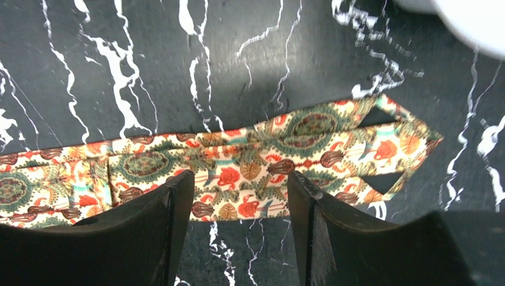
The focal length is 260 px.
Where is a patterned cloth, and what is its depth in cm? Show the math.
Position in the image: (64, 184)
Edge pixels: (213, 133), (227, 219)
Size in the image = √((227 - 213)² + (219 - 133)²) = 87 px
Physical size ≈ 6.7 cm
Depth = focal length · physical size / size in the image = 260 · 6.7 / 87 = 20.0 cm
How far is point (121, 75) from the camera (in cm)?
17.8
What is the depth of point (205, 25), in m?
0.168
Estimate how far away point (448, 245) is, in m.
0.033
